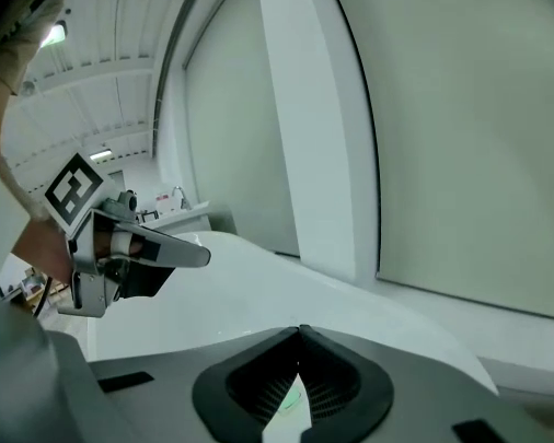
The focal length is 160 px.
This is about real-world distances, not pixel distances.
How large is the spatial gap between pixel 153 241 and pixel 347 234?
1.265 ft

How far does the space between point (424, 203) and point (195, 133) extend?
1786 millimetres

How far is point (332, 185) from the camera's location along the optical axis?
0.391 metres

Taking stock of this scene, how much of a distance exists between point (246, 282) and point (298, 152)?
554 mm

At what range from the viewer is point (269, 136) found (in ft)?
2.394

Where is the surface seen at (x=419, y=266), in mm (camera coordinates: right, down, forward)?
(425, 124, 374)

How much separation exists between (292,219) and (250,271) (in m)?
0.303

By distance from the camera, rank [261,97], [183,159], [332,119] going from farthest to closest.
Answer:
[183,159] → [261,97] → [332,119]

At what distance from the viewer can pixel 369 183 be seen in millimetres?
413

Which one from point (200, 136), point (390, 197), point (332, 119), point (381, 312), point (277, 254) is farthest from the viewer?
point (200, 136)

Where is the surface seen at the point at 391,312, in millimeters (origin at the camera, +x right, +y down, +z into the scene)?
(243, 192, 270)

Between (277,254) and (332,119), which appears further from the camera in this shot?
(277,254)

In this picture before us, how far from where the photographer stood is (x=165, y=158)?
2033mm

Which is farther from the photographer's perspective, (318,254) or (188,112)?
(188,112)

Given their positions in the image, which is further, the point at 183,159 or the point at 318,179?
the point at 183,159

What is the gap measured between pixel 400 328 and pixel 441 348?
9.2cm

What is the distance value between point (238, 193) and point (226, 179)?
0.592 ft

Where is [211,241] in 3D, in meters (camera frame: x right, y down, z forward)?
(-0.352, 0.100, 0.872)

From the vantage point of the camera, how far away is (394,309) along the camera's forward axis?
271 mm

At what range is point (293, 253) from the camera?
825mm

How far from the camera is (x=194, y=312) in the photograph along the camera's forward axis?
0.713 meters

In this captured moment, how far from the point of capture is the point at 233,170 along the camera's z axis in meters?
1.052

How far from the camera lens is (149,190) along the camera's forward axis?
408.4 cm
